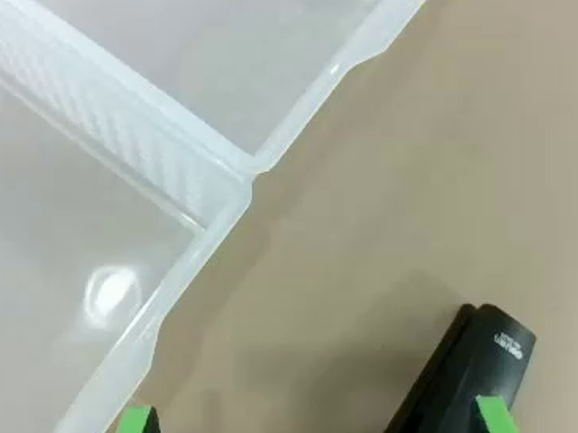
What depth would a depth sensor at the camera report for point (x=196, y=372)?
Roughly 25 centimetres
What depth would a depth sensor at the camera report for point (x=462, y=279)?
Roughly 27 centimetres
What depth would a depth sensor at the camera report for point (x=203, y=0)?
Roughly 29 centimetres
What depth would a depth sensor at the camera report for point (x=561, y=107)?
Roughly 30 centimetres
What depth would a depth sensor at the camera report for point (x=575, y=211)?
Roughly 29 centimetres
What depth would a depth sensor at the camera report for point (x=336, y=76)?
Roughly 21 centimetres
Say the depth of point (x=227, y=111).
Roughly 27 centimetres
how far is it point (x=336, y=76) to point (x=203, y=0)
Roughly 12 centimetres
